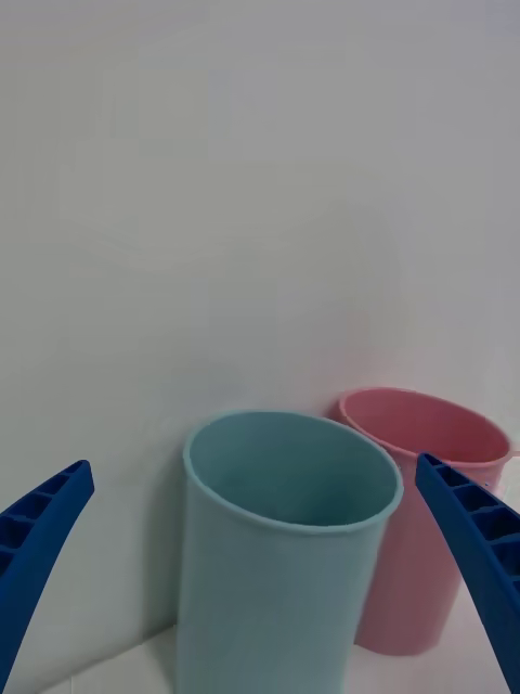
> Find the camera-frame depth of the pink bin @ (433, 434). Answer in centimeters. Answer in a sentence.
The pink bin @ (433, 434) appears at a camera distance of 49.5 centimeters.
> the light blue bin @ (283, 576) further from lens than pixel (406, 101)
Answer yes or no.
No
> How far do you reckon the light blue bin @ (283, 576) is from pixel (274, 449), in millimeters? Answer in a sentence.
The light blue bin @ (283, 576) and pixel (274, 449) sit about 146 millimeters from each other.
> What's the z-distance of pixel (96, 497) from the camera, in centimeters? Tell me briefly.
Pixel (96, 497) is at a depth of 33.1 centimeters.
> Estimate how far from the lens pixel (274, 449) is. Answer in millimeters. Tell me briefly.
The distance from the camera to pixel (274, 449) is 403 millimeters.
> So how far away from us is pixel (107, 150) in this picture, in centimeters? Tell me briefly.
Looking through the camera, pixel (107, 150) is about 26.8 centimeters away.
